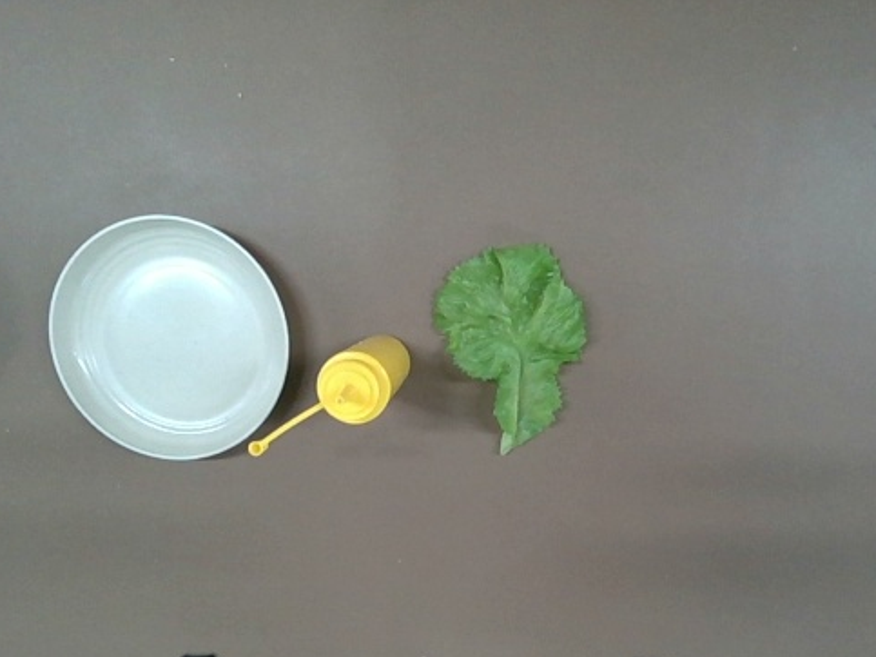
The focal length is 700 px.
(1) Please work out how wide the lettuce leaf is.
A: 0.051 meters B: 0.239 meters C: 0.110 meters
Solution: C
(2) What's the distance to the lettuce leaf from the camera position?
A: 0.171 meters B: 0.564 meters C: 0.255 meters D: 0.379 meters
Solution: B
